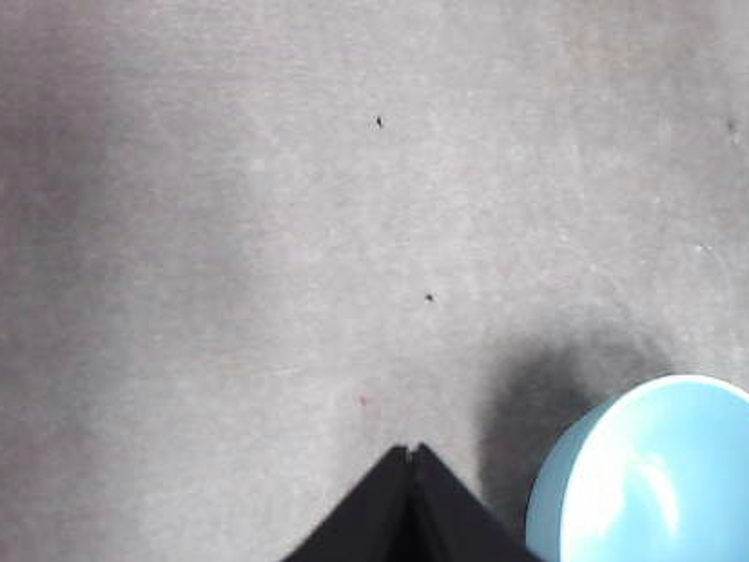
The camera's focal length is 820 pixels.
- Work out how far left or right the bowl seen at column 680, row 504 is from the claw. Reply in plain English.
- To be in line with the bowl seen at column 680, row 504, the fingertips should slide 11.4 centimeters to the right.
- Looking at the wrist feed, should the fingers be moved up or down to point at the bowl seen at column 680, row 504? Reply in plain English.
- Judging by the wrist camera, the tool tip reaches alignment with the bowl seen at column 680, row 504 by moving down.
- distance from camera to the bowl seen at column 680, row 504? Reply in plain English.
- The camera sees the bowl seen at column 680, row 504 at a depth of 34.8 centimeters.
